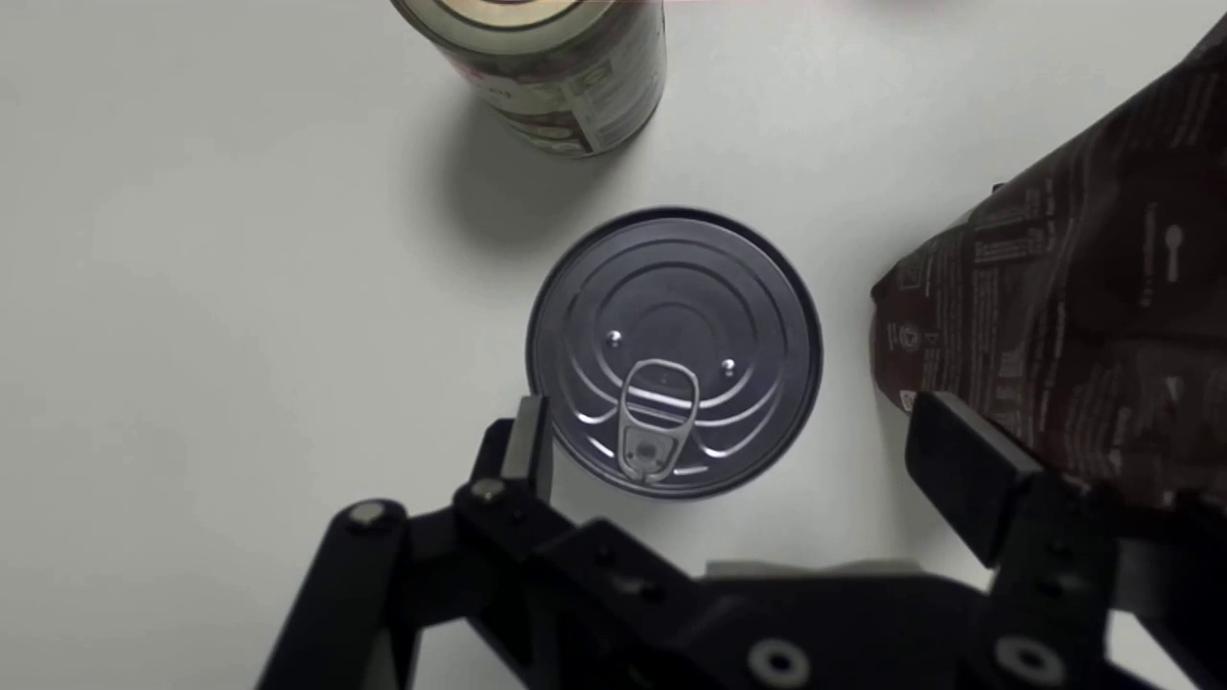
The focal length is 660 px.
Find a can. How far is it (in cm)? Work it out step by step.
Location: (676, 308)
Opposite edges: (609, 223), (743, 483)
Size in the image = sqrt((743 - 609)^2 + (483 - 223)^2) = 292 px
Physical size ≈ 7.4 cm
Distance from the camera = focal length * physical size / size in the image = 660 * 7.4 / 292 = 16.7 cm
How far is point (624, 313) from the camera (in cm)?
16.8
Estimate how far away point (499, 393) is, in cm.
27.8
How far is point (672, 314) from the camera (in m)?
0.166
